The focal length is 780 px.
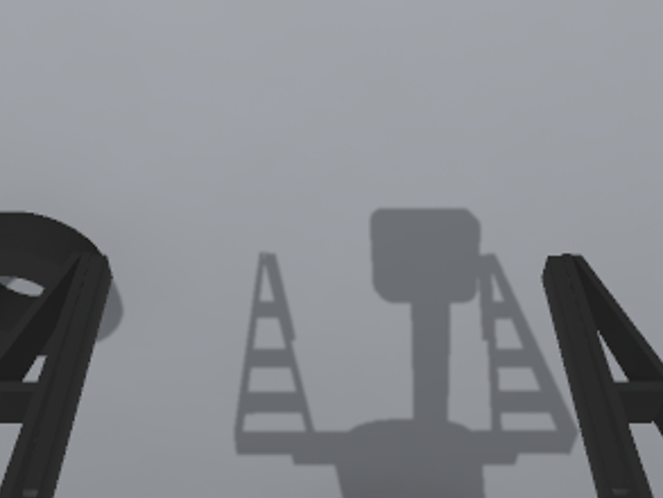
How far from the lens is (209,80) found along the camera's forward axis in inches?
9.37

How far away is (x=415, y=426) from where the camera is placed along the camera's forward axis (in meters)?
0.377

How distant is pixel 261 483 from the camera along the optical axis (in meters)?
0.413

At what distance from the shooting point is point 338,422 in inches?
14.72

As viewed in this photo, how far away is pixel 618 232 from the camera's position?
11.25 inches

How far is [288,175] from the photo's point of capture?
0.266 m

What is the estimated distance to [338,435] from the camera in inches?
15.04

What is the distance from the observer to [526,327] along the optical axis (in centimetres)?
32.5
